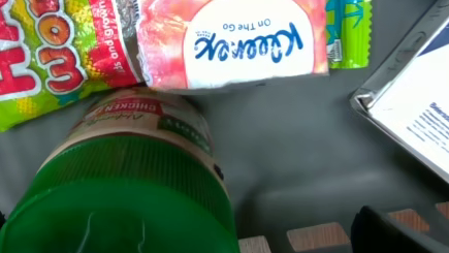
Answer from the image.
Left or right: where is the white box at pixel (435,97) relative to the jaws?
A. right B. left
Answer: A. right
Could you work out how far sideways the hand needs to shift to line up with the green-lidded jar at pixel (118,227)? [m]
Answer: 0.014 m left
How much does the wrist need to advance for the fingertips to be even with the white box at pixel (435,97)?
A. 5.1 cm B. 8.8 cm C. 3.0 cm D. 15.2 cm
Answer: A. 5.1 cm
